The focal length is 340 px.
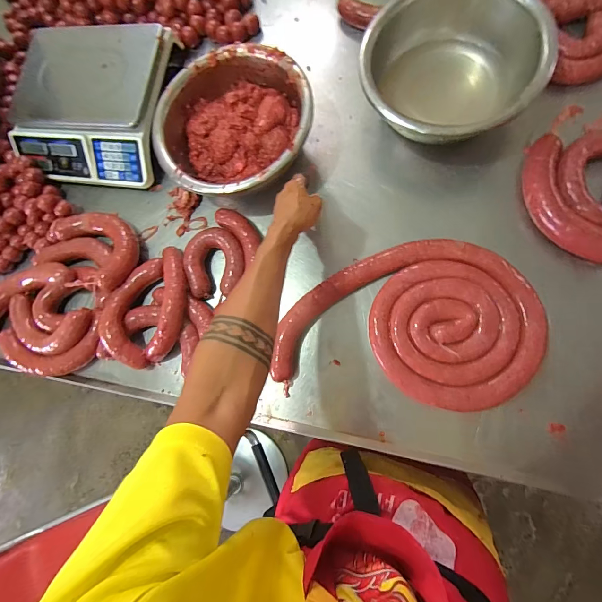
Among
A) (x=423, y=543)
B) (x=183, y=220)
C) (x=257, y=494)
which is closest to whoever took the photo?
(x=423, y=543)

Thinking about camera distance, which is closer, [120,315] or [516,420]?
[516,420]

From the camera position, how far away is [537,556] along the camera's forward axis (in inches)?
45.54

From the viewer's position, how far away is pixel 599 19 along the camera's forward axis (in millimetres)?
569

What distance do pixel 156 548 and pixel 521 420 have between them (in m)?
0.543

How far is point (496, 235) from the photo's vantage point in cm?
61.4

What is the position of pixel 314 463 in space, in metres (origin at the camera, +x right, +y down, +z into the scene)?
(0.026, 0.301, 0.626)

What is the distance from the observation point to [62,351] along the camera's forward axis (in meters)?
0.653

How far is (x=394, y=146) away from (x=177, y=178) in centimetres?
42.1

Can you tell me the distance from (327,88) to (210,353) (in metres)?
0.617

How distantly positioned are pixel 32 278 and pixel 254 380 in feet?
1.981

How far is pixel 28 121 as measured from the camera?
0.712 metres

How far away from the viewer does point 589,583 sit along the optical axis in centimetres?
111.5

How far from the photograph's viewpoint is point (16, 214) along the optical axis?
0.720 metres

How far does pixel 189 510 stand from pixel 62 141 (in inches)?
31.10

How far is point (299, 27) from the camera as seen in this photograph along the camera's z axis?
722 mm

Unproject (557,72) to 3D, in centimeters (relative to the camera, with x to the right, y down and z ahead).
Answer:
(43.8, -39.1, 57.6)

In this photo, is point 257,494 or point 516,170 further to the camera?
point 257,494

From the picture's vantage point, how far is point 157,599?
0.575ft

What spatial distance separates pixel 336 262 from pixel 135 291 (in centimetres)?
39.1

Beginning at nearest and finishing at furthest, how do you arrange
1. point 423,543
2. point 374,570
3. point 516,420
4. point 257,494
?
point 374,570, point 423,543, point 516,420, point 257,494

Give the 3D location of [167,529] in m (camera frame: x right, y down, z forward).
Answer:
(-0.082, 0.140, 0.207)

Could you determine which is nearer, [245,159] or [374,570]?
[374,570]
